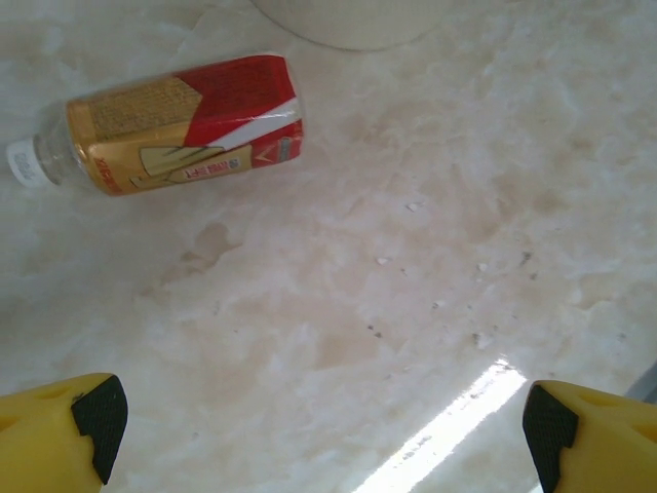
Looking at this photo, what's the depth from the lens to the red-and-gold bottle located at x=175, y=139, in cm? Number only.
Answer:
24.2
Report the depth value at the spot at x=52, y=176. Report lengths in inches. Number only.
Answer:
10.1
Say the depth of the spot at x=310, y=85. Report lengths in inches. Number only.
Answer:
13.0
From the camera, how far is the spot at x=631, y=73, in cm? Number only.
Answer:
38.2
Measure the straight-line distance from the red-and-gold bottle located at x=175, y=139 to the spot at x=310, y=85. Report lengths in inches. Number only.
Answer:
5.4
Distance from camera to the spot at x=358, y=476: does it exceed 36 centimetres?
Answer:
no
